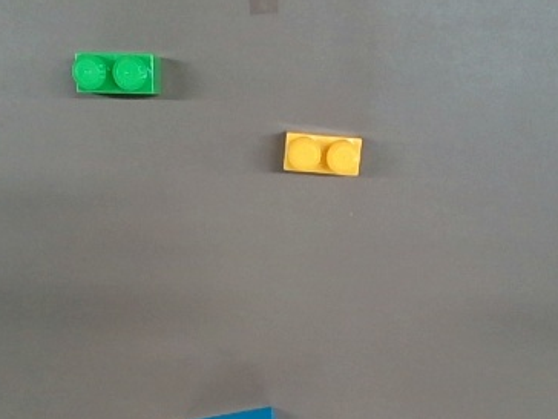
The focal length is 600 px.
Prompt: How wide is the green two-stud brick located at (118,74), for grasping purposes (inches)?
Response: ~1.2 inches

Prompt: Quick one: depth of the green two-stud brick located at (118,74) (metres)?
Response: ~0.464 metres

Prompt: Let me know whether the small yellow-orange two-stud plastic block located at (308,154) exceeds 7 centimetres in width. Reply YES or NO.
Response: NO

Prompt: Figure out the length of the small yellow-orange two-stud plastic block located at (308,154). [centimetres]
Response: ~6.0 centimetres

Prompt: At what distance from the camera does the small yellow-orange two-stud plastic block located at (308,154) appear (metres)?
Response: ~0.485 metres

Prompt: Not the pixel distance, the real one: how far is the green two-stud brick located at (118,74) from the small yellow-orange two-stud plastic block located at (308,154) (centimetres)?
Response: ~16.3 centimetres

